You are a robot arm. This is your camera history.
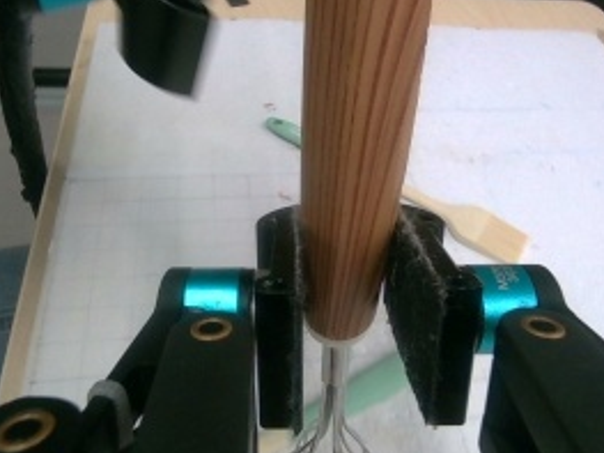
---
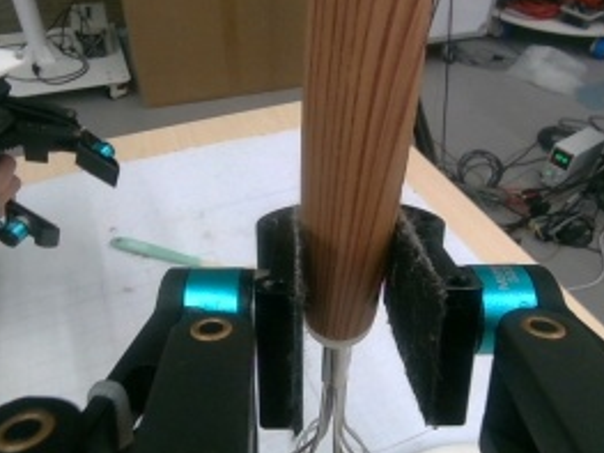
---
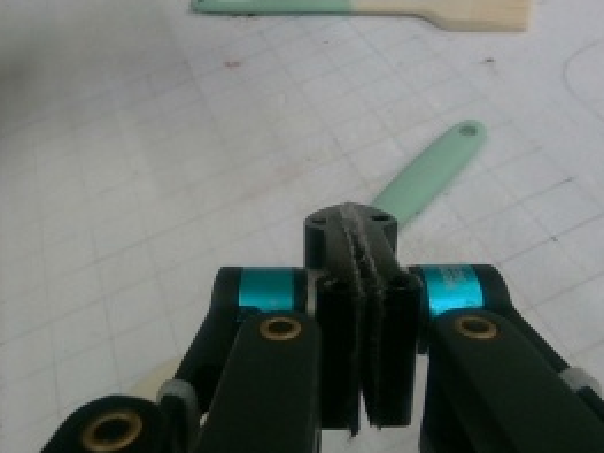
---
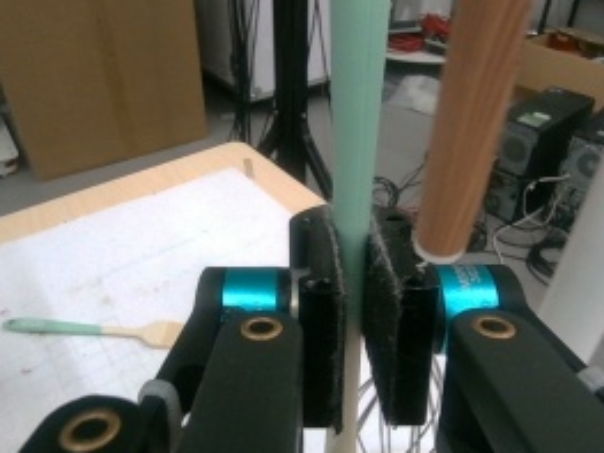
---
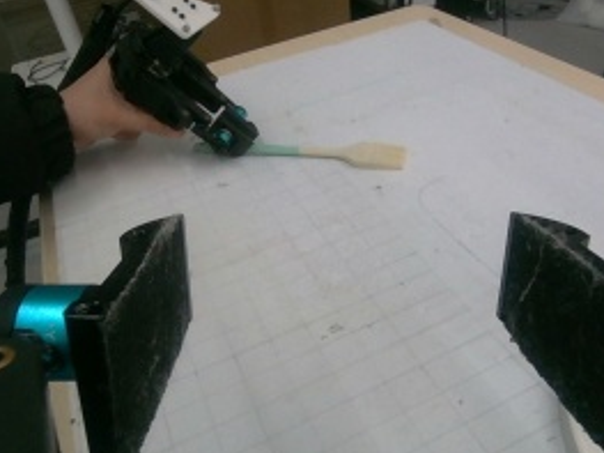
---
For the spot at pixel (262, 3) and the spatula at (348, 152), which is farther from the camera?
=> The spot at pixel (262, 3).
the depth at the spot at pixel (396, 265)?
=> 34.7 cm.
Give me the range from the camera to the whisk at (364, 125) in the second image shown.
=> 8.0 cm.
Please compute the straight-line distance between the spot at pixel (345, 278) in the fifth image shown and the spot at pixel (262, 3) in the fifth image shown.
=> 178.9 cm.
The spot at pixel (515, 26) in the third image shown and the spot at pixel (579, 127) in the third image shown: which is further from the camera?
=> The spot at pixel (515, 26) in the third image shown.
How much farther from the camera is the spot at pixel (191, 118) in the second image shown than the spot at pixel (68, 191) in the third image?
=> 171.9 cm.
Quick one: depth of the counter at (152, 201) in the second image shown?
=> 60.2 cm.
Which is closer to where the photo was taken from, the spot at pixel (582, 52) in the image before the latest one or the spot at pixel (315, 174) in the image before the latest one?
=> The spot at pixel (315, 174) in the image before the latest one.
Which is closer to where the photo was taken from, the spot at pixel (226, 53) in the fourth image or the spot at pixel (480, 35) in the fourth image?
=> The spot at pixel (480, 35) in the fourth image.
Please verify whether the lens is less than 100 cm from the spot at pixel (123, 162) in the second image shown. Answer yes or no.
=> Yes.
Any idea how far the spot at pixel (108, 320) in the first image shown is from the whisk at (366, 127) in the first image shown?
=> 23.4 cm.
